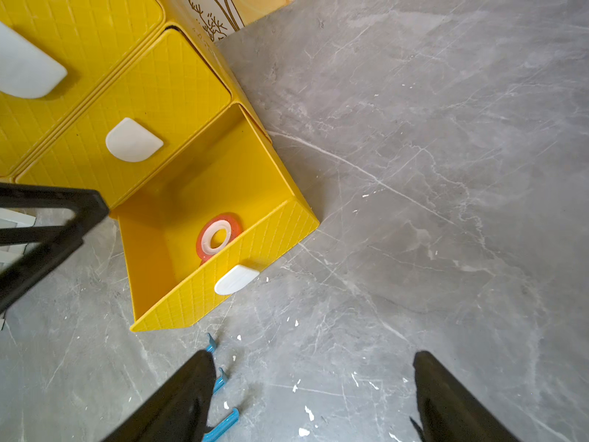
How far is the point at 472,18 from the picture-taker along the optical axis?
253 mm

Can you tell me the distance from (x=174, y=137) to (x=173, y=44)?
7.8 centimetres

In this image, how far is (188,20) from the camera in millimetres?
230

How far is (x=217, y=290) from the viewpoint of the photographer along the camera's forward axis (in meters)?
0.233

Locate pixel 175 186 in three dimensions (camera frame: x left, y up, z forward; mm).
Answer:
(168, 45, 364)

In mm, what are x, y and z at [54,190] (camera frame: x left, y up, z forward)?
(122, 15, 135)

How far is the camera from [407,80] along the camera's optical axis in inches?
10.35

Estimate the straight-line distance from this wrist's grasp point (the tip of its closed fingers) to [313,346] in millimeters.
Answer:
135

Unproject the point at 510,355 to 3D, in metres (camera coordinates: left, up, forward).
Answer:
(-0.148, -0.086, 0.161)

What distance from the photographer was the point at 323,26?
348 millimetres

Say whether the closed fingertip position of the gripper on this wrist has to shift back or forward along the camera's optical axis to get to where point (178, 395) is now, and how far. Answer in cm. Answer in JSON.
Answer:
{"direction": "back", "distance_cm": 2.1}

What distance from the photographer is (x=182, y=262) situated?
312 mm

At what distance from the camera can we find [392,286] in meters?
0.206

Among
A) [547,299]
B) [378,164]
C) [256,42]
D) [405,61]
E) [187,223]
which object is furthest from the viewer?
[256,42]

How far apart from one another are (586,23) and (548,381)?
0.282m

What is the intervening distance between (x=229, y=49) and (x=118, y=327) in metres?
0.422

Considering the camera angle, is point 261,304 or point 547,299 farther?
point 261,304

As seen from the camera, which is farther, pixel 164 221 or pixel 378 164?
pixel 164 221

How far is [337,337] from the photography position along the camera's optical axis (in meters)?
0.212

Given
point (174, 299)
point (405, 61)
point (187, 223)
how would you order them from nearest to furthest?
point (174, 299)
point (405, 61)
point (187, 223)

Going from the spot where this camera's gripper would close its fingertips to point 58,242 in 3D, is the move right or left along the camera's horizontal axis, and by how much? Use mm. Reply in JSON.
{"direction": "left", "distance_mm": 125}

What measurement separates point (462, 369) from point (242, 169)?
286mm

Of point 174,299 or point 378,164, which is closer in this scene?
point 174,299

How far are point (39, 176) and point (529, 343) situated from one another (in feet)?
1.320

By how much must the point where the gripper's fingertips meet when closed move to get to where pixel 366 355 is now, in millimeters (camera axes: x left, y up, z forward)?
(-53, -50, 104)

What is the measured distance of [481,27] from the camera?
0.806 ft

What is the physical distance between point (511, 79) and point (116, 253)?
0.513 meters
